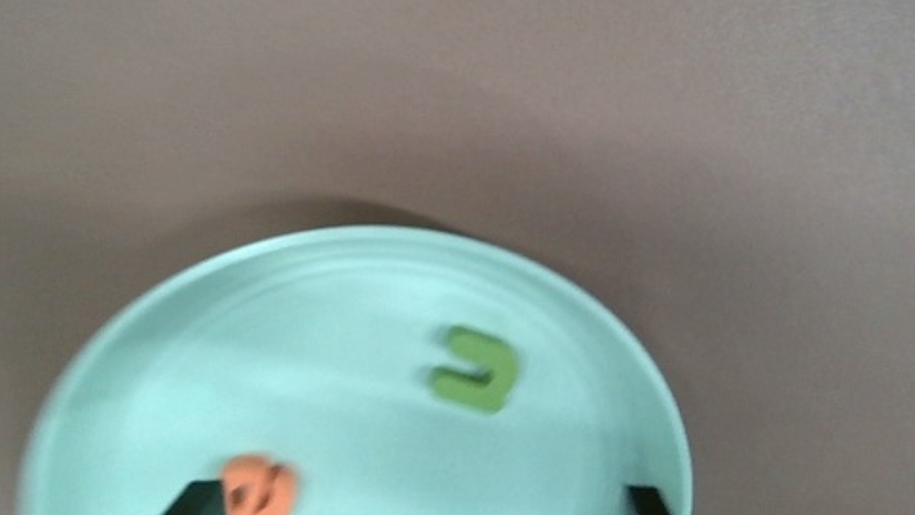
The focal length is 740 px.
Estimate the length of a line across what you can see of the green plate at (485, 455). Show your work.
True size ~ 19.1 cm
Edge pixels: (27, 459), (688, 459)
Size in the image = 688 - 27 = 661 px
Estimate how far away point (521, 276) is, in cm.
20.9
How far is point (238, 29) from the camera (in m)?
0.199
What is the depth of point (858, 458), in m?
0.265
